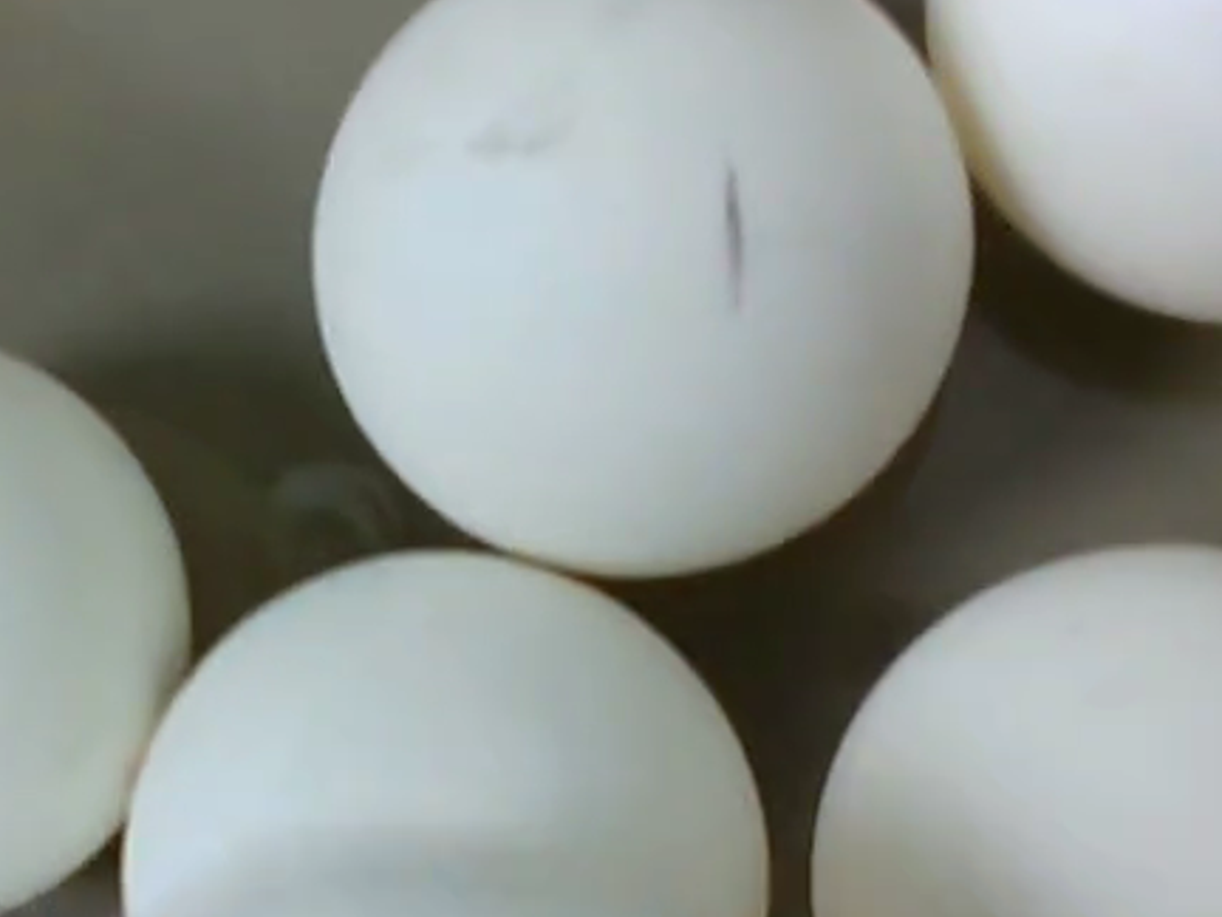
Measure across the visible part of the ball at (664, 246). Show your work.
True size ≈ 3.6 cm
Opposite edges: (315, 246), (971, 246)
Size in the image = 971 - 315 = 656 px
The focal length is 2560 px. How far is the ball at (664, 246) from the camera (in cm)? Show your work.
Distance from the camera = focal length * true size / size in the image = 2560 * 3.6 / 656 = 14.0 cm
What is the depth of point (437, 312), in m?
0.14
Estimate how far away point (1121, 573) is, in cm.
14.1
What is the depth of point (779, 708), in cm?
17.0
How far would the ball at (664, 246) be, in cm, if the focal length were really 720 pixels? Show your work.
Distance from the camera = focal length * true size / size in the image = 720 * 3.6 / 656 = 4.0 cm
